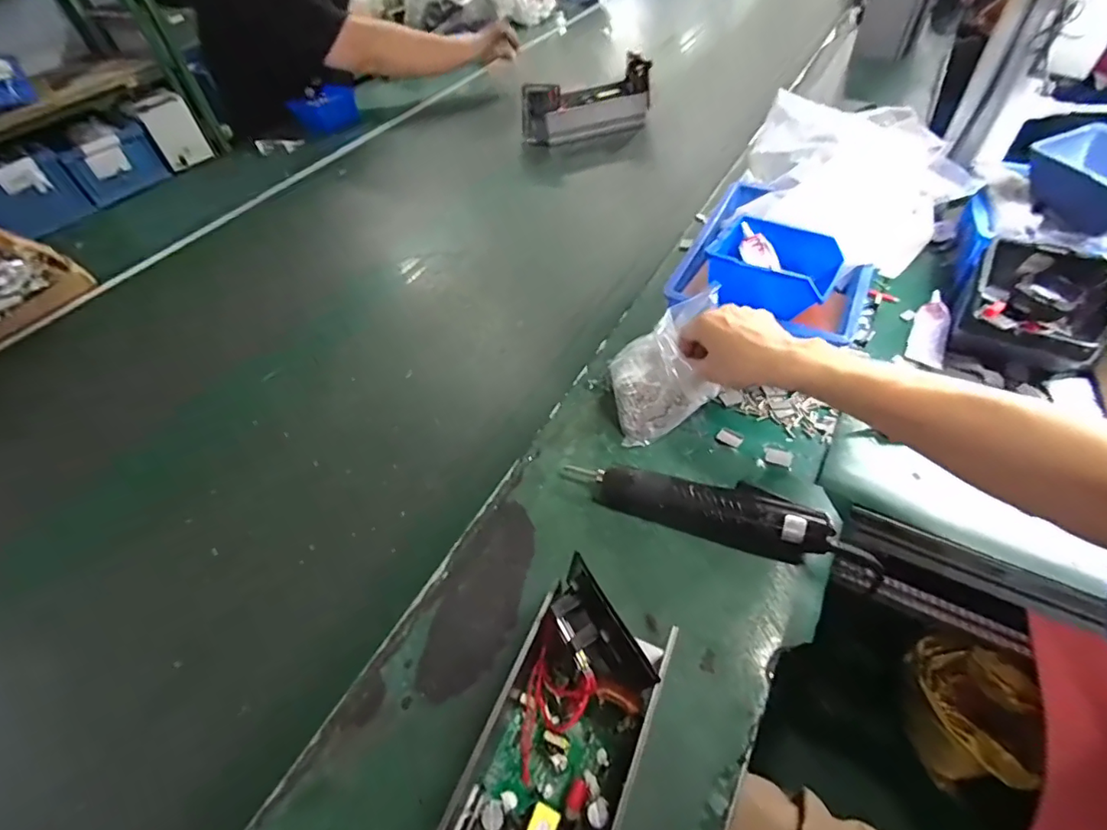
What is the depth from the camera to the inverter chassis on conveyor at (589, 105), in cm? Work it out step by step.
Edge pixels: (521, 114), (650, 86)
Real size across the view ~ 28.2 cm
Size in the image = sqrt((650 - 521)**2 + (114 - 86)**2) = 132 px
Focal length ~ 520 px
Distance from the camera = focal length * real size / size in the image = 520 * 28.2 / 132 = 111.1 cm
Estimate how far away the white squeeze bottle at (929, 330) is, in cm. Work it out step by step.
Edge pixels: (938, 291), (919, 365)
Real size across the view ~ 9.4 cm
Size in the image = sqrt((938 - 919)**2 + (365 - 291)**2) = 76 px
Distance from the camera = focal length * real size / size in the image = 520 * 9.4 / 76 = 64.3 cm
